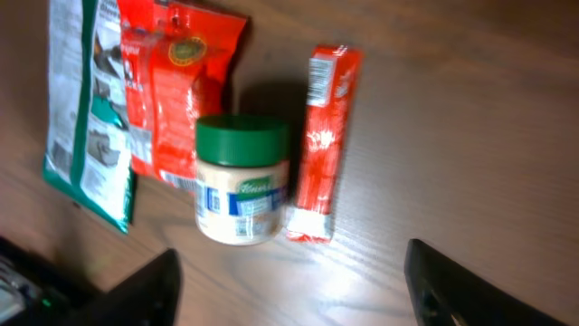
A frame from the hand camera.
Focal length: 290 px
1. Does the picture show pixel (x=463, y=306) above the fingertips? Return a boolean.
False
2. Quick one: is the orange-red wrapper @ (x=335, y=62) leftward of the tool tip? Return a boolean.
False
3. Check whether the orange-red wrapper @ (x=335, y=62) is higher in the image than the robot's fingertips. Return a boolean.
True
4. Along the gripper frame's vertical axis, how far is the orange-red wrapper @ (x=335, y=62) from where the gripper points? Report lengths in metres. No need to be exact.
0.05 up
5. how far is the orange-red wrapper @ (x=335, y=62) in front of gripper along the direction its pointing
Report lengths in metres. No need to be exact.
0.14
